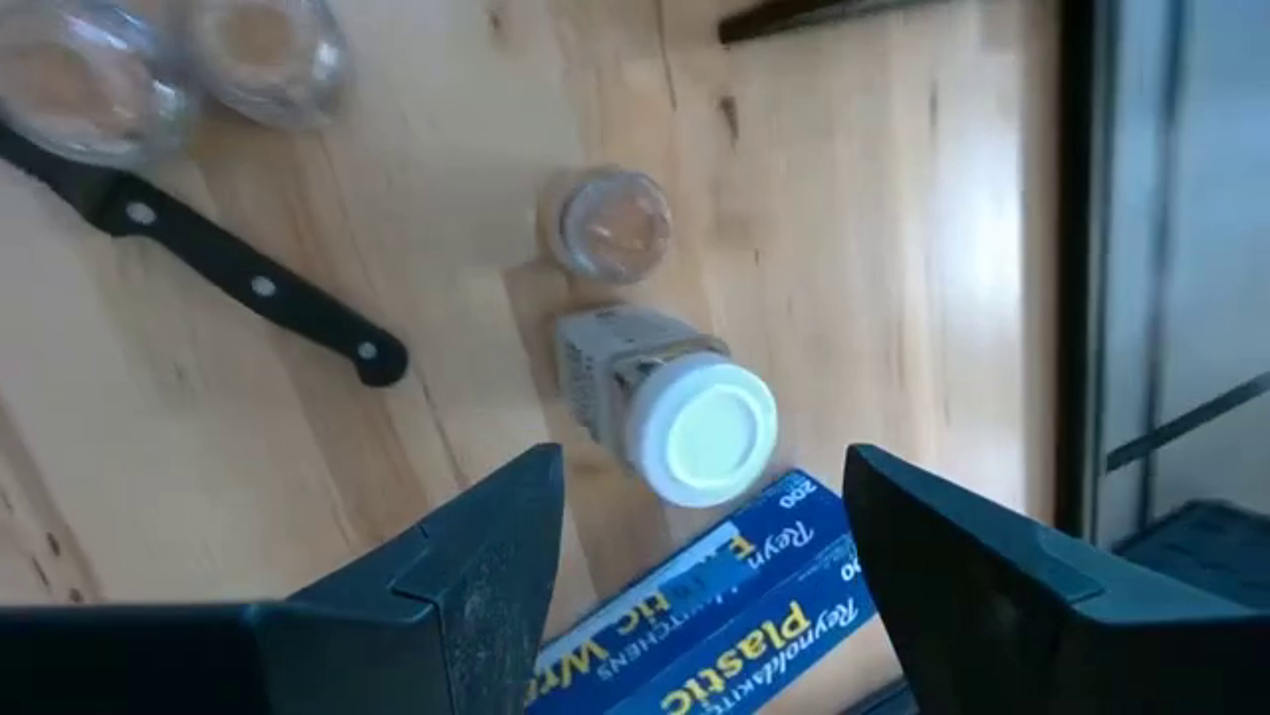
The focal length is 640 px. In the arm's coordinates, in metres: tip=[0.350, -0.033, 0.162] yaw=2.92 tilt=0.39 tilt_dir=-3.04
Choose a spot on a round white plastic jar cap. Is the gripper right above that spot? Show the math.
Round white plastic jar cap: pixel (703, 406)
Going straight down, the gripper lands at: (519, 312)
Error right in the picture ≈ 0.032 m
Error up in the picture ≈ -0.011 m
Picture right, in the arm's axes = (cos(yaw), sin(yaw)) = (cos(2.92), sin(2.92)) = (-0.976, 0.220)
Picture up, in the arm's axes = (-sin(yaw), cos(yaw)) = (-0.220, -0.976)
Move = error right × picture right + error up × picture up = 0.032 × (-0.976, 0.220) + (-0.011) × (-0.220, -0.976) = (-0.029, 0.018) m
Target = tip + move = (0.350, -0.033) + (-0.029, 0.018) = (0.321, -0.015) m
Length of the move = √((-0.029)² + 0.018²) = 0.034 m
Lined up (within 0.02 m)? 0.034 ≥ 0.02, so no
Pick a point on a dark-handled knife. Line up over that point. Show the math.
Dark-handled knife: pixel (116, 199)
Going straight down, the gripper lands at: (519, 312)
Error right in the picture ≈ -0.126 m
Error up in the picture ≈ 0.045 m
Picture right, in the arm's axes = (cos(yaw), sin(yaw)) = (cos(2.92), sin(2.92)) = (-0.976, 0.220)
Picture up, in the arm's axes = (-sin(yaw), cos(yaw)) = (-0.220, -0.976)
Move = error right × picture right + error up × picture up = -0.126 × (-0.976, 0.220) + 0.045 × (-0.220, -0.976) = (0.113, -0.072) m
Target = tip + move = (0.350, -0.033) + (0.113, -0.072) = (0.463, -0.105) m
Length of the move = √(0.113² + (-0.072)²) = 0.134 m
Already lined up (within 0.02 m)? 0.134 ≥ 0.02, so no
